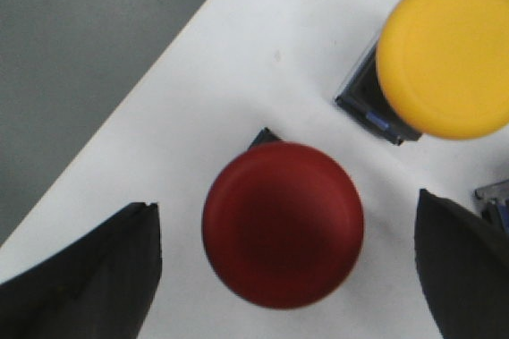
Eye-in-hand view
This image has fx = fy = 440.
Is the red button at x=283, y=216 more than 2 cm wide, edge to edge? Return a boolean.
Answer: True
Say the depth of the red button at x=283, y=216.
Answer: Roughly 10.2 cm.
